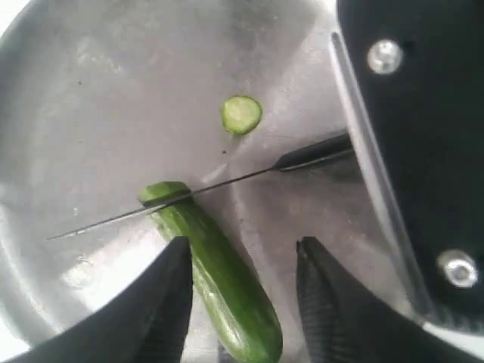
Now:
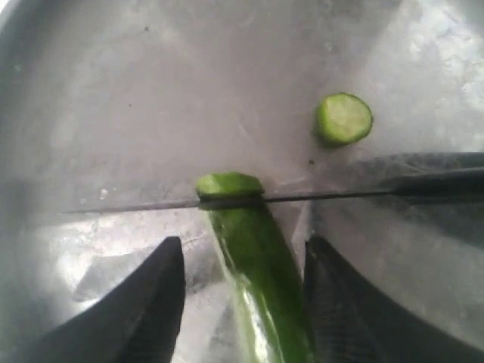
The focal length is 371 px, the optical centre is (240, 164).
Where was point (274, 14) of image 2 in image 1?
[172, 50]
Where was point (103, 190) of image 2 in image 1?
[75, 209]
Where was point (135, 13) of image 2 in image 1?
[69, 74]
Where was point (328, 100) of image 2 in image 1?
[226, 104]
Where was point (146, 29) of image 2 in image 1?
[79, 83]
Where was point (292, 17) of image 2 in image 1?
[186, 48]
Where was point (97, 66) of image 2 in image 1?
[50, 119]
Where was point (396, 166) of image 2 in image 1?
[288, 140]
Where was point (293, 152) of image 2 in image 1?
[209, 147]
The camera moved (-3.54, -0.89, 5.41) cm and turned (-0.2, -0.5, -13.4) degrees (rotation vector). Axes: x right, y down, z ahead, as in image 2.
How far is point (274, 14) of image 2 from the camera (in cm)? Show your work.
Match in image 1: (172, 50)
Lens distortion: small
With the camera's turn undone = (172, 50) rotated by (0.2, 0.5, 13.4) degrees = (204, 36)
Shift in x = 204 - 274 = -70 px
Pixels from centre = 204 - 240 = -36 px
Depth = (focal length × move right - pixels from centre × move ahead) / shift = (371 × (-3.54) - (-36) × 5.41) / (-70) = (-1313.34 - (-194.76)) / (-70) = -1118.58 / (-70) = 16.0 cm
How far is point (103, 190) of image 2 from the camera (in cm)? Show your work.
Match in image 1: (75, 209)
Lens distortion: small
With the camera's turn undone = (75, 209) rotated by (0.2, 0.5, 13.4) degrees = (73, 169)
Shift in x = 73 - 103 = -30 px
Pixels from centre = 73 - 240 = -167 px
Depth = (focal length × move right - pixels from centre × move ahead) / shift = (371 × (-3.54) - (-167) × 5.41) / (-30) = (-1313.34 - (-903.47)) / (-30) = -409.87 / (-30) = 13.7 cm
